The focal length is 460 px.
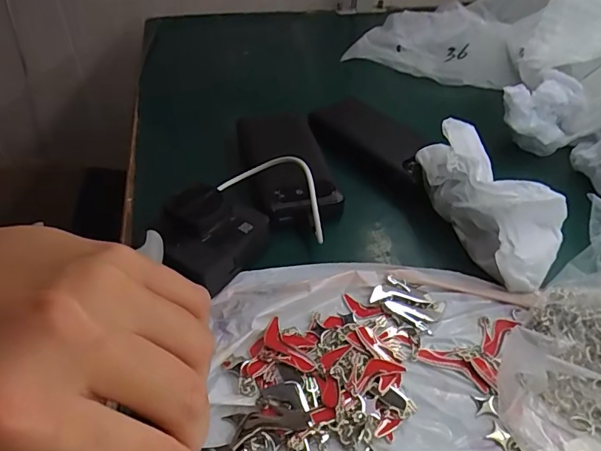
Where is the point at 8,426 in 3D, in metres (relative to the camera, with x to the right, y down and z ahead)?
(-0.069, 0.048, 0.109)

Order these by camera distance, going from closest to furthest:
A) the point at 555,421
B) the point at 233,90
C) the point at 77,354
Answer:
the point at 77,354
the point at 555,421
the point at 233,90

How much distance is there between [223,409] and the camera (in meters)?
0.28

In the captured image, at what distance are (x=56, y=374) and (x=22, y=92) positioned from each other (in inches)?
36.70

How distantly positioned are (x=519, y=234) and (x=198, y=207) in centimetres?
23.8

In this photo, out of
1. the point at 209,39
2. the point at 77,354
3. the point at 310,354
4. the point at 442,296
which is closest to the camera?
the point at 77,354

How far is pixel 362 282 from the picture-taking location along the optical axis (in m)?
0.35

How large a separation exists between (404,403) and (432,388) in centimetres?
2.4

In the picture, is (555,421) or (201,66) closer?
(555,421)

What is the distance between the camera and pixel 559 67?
49.1 cm

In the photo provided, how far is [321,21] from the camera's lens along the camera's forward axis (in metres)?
0.81

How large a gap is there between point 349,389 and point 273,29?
0.69 m

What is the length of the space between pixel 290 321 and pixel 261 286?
0.04 metres

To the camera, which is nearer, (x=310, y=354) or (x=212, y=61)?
(x=310, y=354)

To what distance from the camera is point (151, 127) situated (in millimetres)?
886

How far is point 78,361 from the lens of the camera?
123mm

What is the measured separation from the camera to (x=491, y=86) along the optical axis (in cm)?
60.4

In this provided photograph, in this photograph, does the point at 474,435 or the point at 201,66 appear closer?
the point at 474,435

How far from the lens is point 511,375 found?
26.6cm

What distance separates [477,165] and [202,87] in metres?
0.57

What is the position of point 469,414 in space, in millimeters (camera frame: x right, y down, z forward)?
(104, 117, 285)

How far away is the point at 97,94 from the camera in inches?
36.32

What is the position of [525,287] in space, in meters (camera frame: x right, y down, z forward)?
(0.164, 0.045, 0.338)
